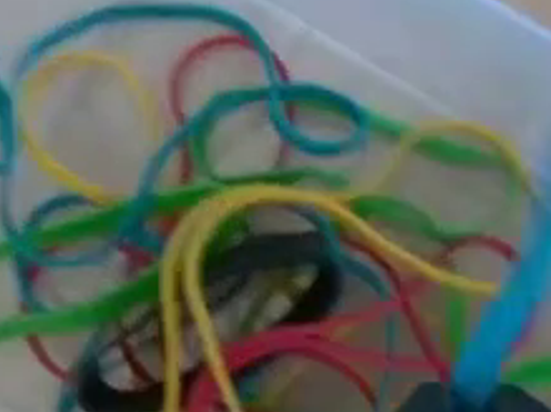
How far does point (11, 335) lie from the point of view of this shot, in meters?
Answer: About 0.199 meters.
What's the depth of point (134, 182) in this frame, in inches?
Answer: About 7.9 inches.
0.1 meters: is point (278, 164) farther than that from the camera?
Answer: Yes.
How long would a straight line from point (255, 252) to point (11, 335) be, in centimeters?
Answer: About 6.7 centimeters.
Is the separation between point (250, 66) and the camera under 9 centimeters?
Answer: No.
